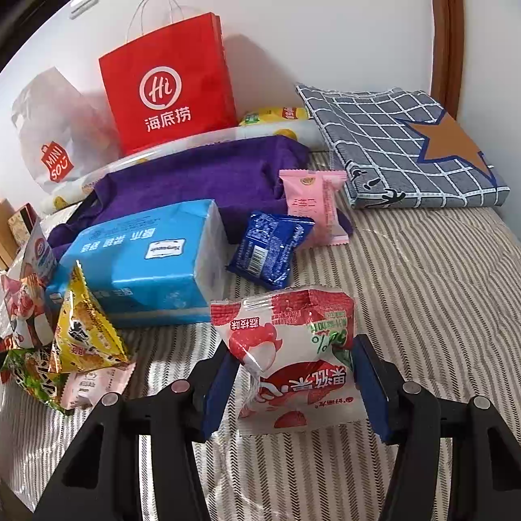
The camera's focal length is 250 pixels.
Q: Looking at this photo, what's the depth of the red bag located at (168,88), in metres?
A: 0.292
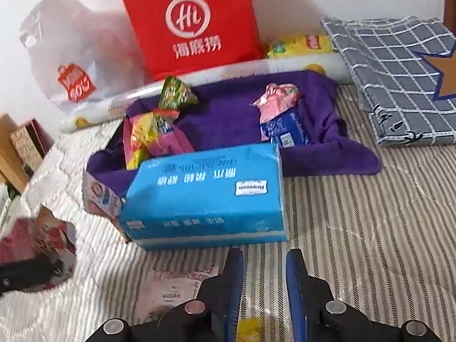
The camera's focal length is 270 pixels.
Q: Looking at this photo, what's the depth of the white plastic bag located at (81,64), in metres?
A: 0.398
